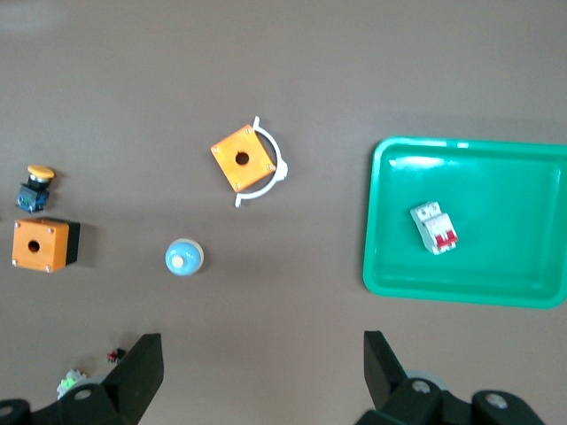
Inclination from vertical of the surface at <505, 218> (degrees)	90°
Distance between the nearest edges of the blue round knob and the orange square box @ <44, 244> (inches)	6.8 in
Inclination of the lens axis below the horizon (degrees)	82°
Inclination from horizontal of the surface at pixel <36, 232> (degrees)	1°
